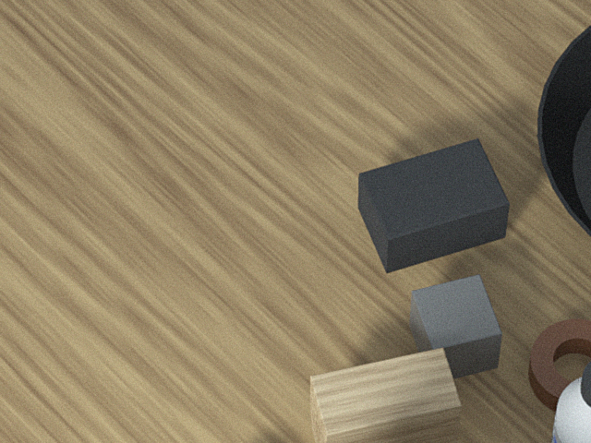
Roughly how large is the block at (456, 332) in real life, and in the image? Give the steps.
True size ≈ 6.1 cm
Edge pixels: (444, 283), (467, 375)
Size in the image = √((467 - 444)² + (375 - 283)²) = 95 px
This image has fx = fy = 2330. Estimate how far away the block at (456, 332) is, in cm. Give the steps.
Distance from the camera = focal length × true size / size in the image = 2330 × 6.1 / 95 = 149.6 cm
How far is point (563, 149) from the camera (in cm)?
154.7
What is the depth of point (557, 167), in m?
1.524
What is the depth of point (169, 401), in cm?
146.6
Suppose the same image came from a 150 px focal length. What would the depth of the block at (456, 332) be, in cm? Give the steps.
Distance from the camera = focal length × true size / size in the image = 150 × 6.1 / 95 = 9.6 cm
